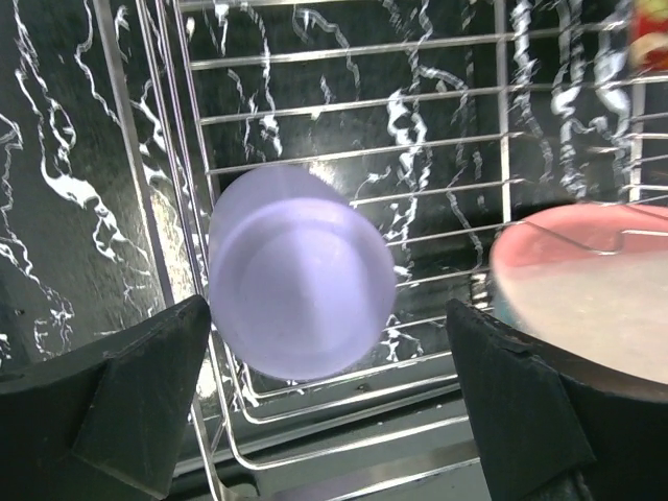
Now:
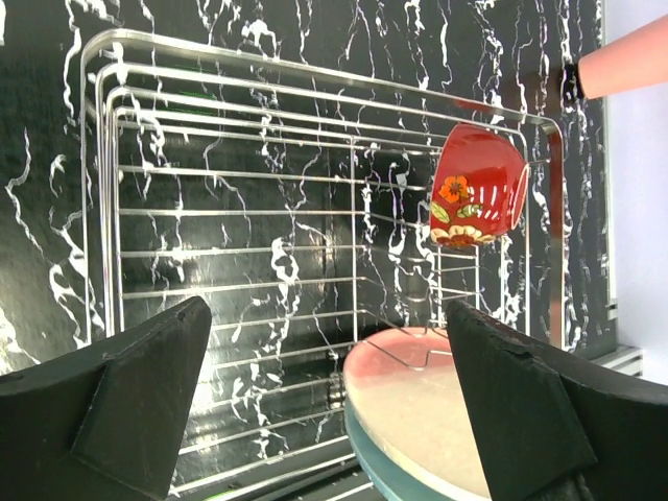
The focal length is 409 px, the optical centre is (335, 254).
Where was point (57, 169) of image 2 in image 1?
[121, 26]
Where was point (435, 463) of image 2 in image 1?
hidden
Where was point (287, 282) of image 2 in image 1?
[412, 149]
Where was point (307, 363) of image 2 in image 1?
[442, 254]
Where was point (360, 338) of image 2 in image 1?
[515, 218]
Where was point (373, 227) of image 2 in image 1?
[532, 63]
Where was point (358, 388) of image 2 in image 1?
[513, 281]
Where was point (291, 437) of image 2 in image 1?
[426, 340]
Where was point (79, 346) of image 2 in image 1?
[180, 233]
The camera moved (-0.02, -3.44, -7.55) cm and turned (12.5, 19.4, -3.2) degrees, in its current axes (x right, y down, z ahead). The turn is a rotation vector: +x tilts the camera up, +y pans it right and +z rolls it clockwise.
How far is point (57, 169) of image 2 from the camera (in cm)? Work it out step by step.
Same point in image 1: (121, 26)
Lens distortion: small
With the camera's turn undone = (121, 26) rotated by (-12.5, -19.4, 3.2) degrees = (-48, 72)
Disparity in x = -48 − 57 = -105 px
Pixels from centre = -48 − 335 = -383 px
Depth = (focal length × move right − pixels from centre × move ahead) / disparity = (409 × (-0.02) − (-383) × (-7.55)) / (-105) = (-8.18 − 2891.65) / (-105) = -2899.83 / (-105) = 27.6 cm
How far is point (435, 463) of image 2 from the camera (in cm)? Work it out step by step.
Same point in image 1: hidden, so can't triangulate
Estimated depth ≈ 25.9 cm
